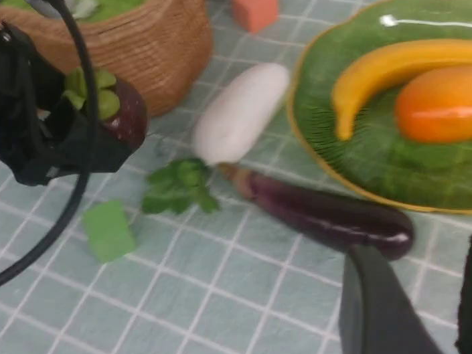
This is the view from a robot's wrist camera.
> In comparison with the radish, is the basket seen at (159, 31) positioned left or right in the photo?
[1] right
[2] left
[2]
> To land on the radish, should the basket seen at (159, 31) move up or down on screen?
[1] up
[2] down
[2]
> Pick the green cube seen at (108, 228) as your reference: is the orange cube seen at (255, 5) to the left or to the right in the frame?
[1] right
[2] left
[1]
